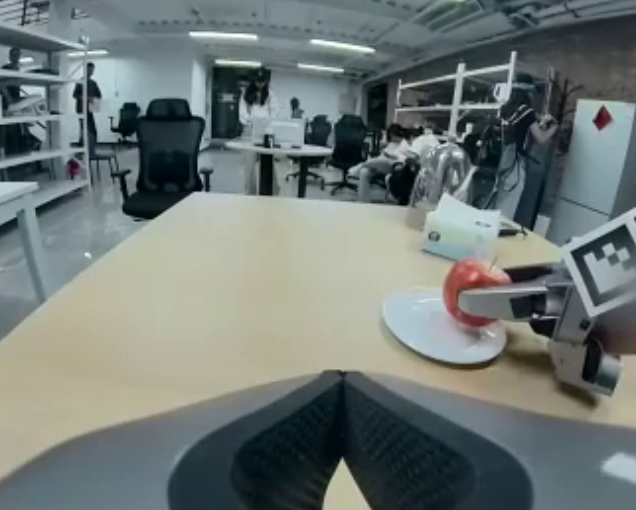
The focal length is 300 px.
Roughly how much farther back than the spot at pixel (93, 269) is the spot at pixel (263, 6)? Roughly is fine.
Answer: About 3.2 metres.
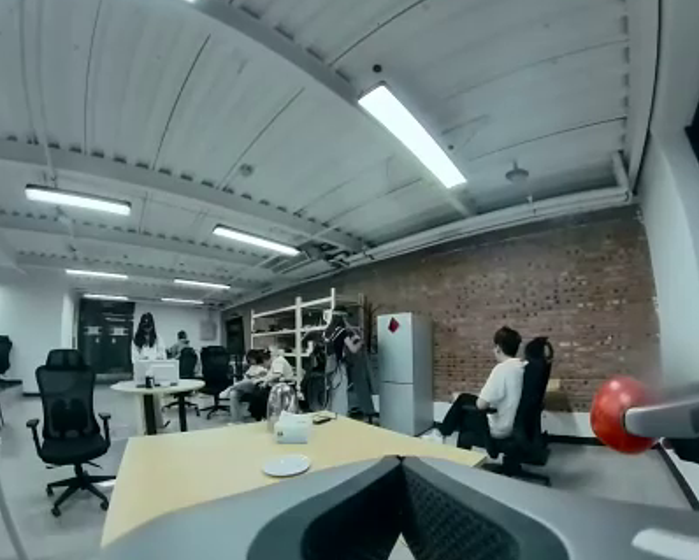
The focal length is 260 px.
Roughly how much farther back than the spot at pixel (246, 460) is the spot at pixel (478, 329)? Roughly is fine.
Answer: About 2.1 metres.
